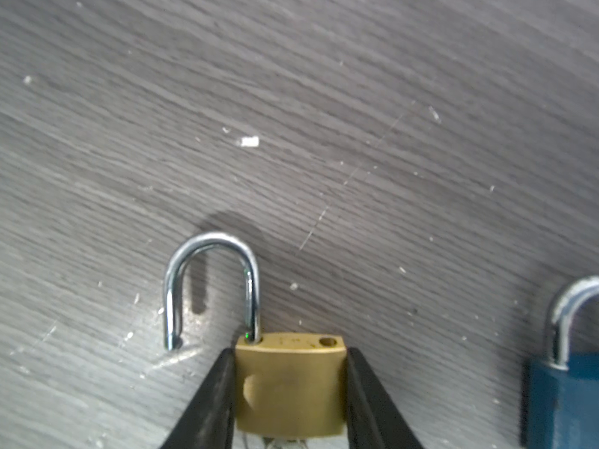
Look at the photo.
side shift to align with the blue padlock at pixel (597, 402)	Right: 3.7 inches.
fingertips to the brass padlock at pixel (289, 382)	0.3 inches.
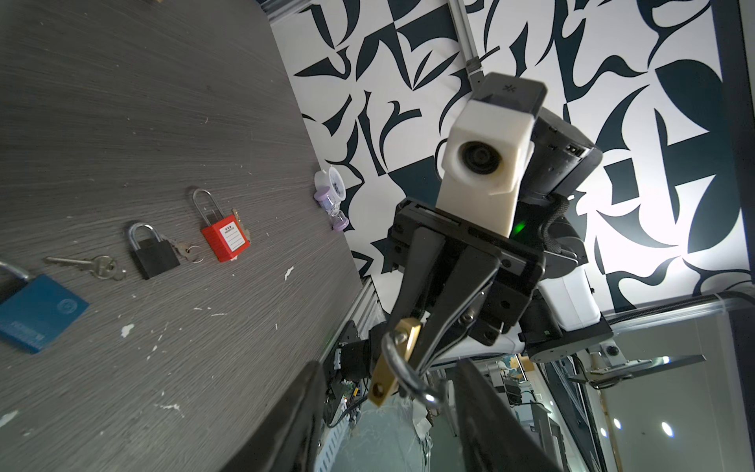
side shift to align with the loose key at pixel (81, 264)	Left: 9.6 inches.
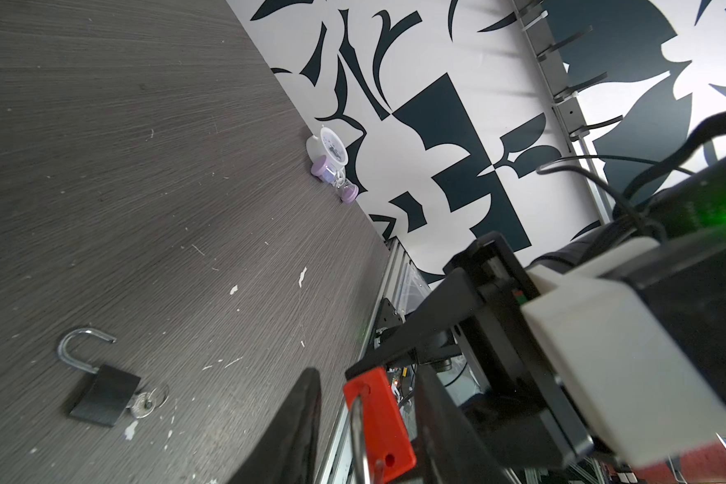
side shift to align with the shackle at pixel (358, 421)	Left: 0.1 inches.
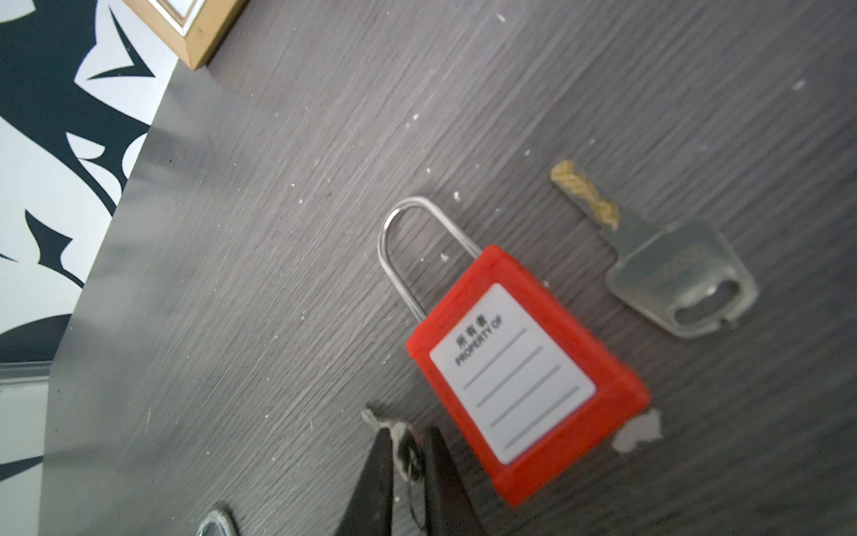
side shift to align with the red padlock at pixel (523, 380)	Right: 1.1 inches.
